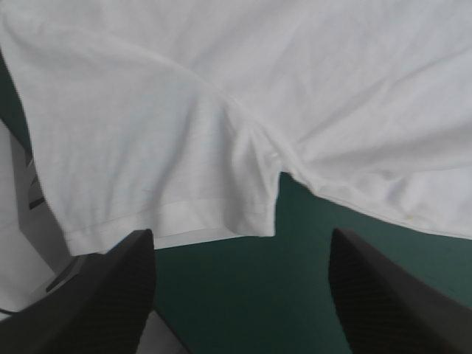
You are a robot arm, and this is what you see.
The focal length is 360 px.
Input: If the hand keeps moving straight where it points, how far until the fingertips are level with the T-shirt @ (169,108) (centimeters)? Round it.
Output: 17 cm.
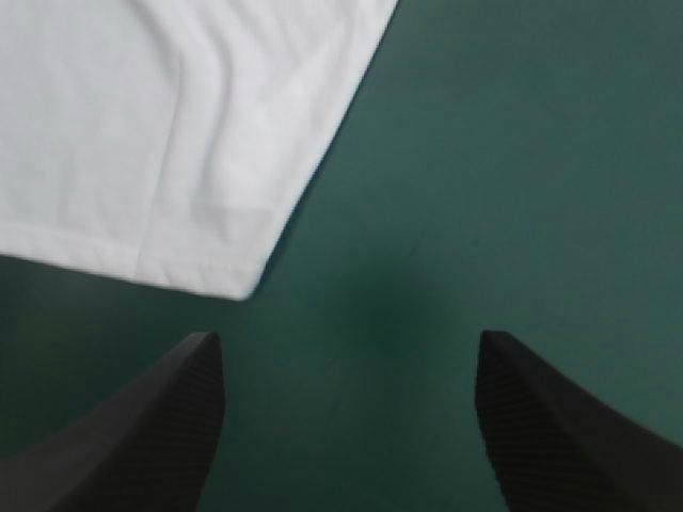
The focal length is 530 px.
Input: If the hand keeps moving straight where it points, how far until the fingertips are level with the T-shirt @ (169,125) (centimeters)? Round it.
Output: 23 cm.
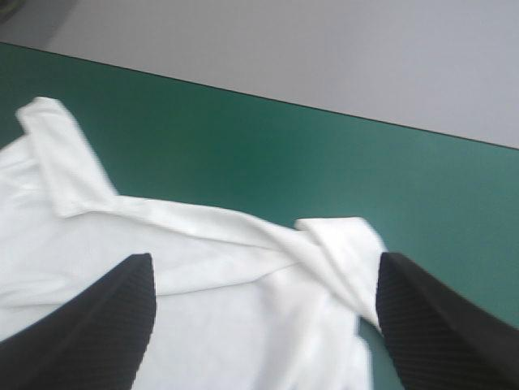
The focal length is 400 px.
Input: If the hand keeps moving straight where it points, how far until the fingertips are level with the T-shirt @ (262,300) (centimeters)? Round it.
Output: 22 cm.
